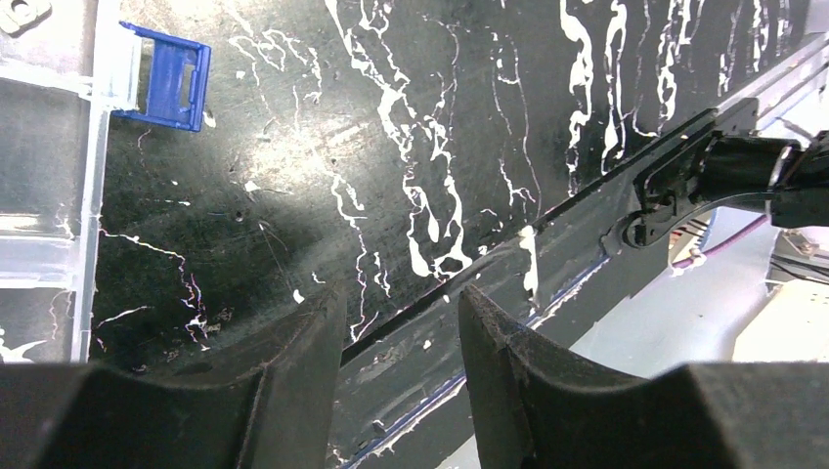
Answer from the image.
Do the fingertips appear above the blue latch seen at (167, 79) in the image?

No.

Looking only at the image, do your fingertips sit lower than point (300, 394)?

No.

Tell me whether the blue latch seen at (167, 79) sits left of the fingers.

yes

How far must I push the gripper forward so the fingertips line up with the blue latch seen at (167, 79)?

About 3.4 centimeters.

